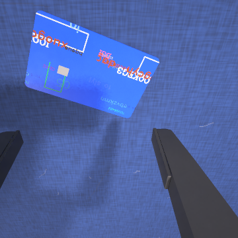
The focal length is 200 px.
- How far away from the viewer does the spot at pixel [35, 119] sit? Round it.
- About 16 centimetres
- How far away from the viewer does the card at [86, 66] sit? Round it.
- About 14 centimetres
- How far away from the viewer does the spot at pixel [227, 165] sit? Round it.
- About 21 centimetres
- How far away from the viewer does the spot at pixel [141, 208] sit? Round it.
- About 24 centimetres
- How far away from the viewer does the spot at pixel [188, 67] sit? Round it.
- About 14 centimetres
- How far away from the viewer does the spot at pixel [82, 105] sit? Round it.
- About 16 centimetres
